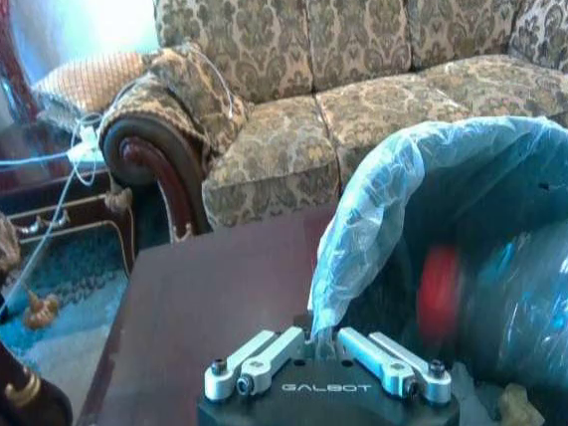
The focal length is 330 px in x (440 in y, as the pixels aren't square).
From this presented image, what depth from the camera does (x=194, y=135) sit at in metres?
1.253

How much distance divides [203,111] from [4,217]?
67.3cm

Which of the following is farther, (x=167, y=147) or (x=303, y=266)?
(x=167, y=147)

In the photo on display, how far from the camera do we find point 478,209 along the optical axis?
24.1 centimetres

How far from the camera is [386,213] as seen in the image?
0.595ft

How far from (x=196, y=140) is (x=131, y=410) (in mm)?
855

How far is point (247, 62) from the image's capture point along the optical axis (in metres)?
1.639

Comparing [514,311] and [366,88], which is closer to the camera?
[514,311]

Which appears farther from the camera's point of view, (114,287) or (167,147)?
(114,287)

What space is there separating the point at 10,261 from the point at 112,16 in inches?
51.09

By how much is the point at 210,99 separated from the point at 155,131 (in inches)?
10.33

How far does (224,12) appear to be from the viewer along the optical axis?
5.224 feet

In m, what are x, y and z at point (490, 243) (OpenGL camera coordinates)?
(0.171, -0.019, -0.257)

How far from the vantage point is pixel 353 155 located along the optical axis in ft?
3.964

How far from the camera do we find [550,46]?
1.437 m

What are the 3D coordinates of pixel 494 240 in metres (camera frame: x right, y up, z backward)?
(0.173, -0.017, -0.255)

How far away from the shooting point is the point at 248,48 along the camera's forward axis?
1.629 meters
